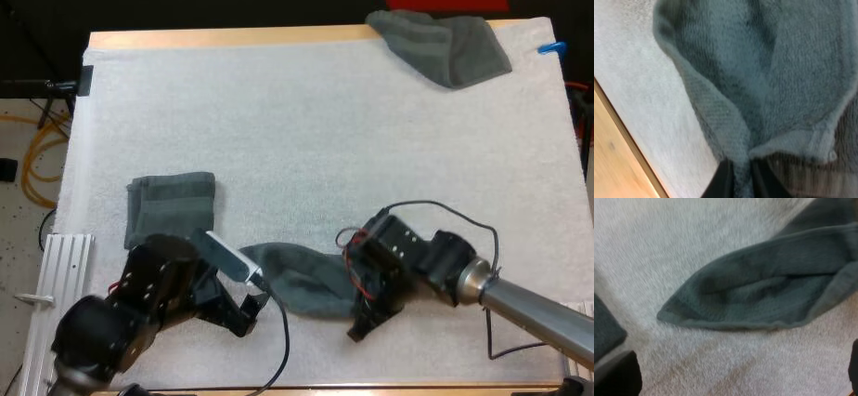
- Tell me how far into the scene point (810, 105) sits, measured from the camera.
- ~12.6 cm
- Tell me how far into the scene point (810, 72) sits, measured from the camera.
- ~12.5 cm
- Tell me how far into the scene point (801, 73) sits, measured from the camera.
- ~12.6 cm
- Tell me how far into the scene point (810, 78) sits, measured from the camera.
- ~12.6 cm
